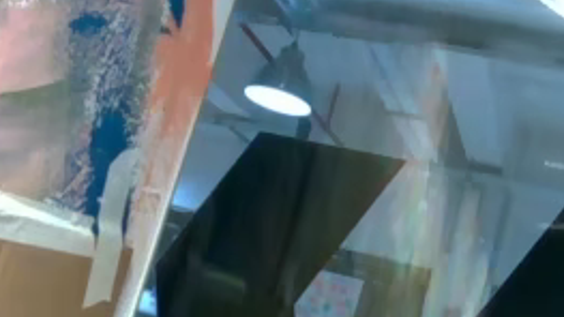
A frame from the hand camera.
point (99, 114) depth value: 0.803 metres.
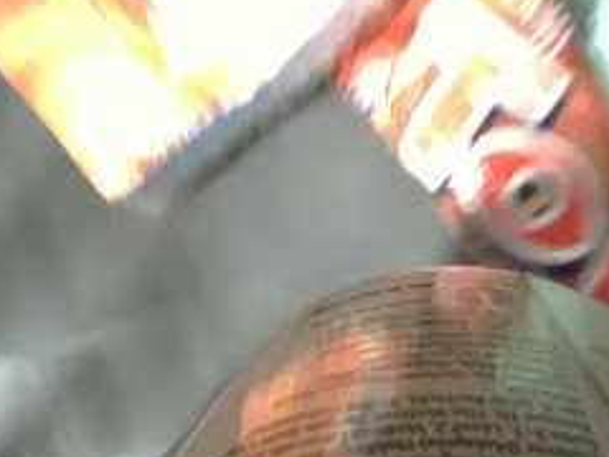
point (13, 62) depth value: 0.171 metres.
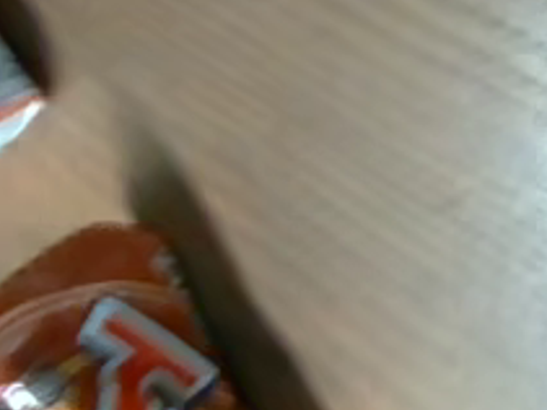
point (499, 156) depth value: 0.109 metres.
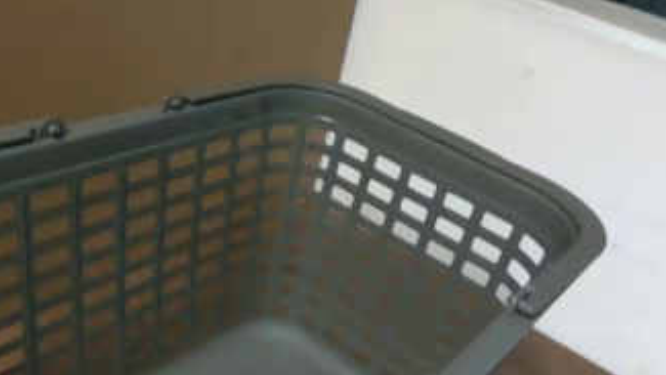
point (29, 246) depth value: 0.419 metres.
